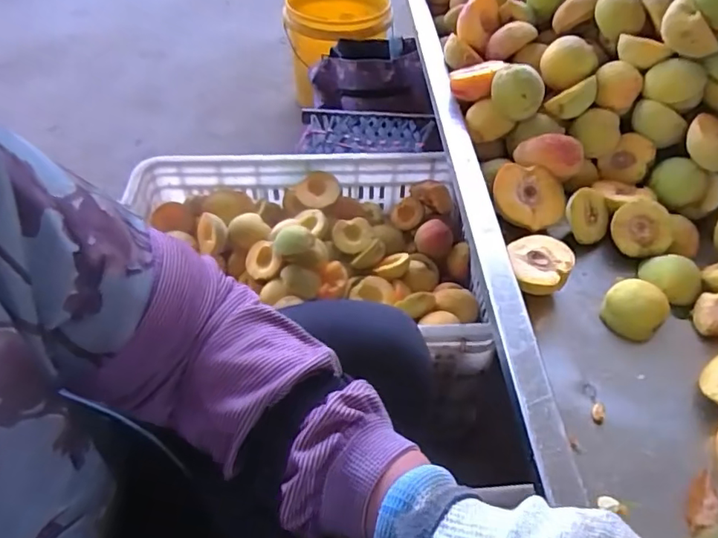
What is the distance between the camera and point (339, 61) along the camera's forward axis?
118.8cm

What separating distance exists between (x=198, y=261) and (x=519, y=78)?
435 millimetres

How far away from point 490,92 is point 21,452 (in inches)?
22.06

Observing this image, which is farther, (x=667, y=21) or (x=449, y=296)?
(x=449, y=296)

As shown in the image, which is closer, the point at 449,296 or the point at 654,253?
the point at 654,253

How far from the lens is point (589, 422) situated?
437mm

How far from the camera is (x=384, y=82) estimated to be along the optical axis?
1.125 metres

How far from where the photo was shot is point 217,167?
87.4 cm

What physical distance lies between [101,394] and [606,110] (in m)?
0.588

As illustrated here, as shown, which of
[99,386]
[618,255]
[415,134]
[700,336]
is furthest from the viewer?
[415,134]

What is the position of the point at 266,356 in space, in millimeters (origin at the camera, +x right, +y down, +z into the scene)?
(-55, 52, 324)

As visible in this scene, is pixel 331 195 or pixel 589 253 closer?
pixel 589 253

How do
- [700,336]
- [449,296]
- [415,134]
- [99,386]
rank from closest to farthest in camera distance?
[99,386] → [700,336] → [449,296] → [415,134]

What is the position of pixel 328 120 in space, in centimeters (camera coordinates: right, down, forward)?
(-5.9, -29.0, 106.8)

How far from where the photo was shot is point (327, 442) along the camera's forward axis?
0.287 metres

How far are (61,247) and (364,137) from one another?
32.85 inches

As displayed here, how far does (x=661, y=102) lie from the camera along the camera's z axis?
24.43 inches

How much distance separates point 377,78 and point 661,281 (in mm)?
770

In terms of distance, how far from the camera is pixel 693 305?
525 mm

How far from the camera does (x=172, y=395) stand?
33.5 cm

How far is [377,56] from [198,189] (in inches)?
19.82

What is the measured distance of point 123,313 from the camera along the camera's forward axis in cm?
28.1

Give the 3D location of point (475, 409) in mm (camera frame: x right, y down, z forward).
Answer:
(156, 188, 737)
